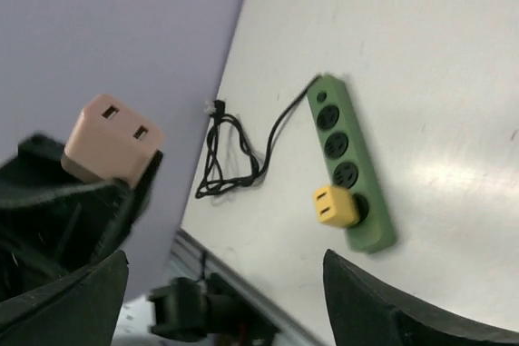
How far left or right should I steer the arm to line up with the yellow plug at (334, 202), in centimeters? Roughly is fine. Right by 11 centimeters.
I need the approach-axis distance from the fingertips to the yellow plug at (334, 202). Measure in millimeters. 174 millimeters.
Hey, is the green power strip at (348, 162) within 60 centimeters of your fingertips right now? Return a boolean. True
